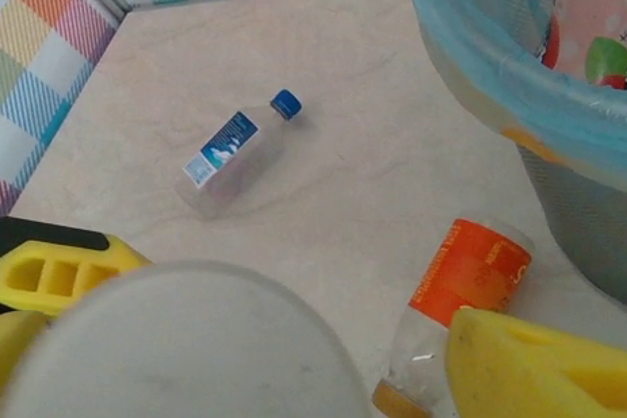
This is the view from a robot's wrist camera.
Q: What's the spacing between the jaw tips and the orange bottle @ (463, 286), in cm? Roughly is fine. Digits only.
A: 32
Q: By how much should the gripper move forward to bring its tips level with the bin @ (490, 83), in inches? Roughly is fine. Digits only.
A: 5
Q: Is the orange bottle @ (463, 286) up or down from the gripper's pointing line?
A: down
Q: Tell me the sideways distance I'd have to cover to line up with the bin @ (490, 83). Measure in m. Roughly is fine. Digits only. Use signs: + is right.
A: +0.09
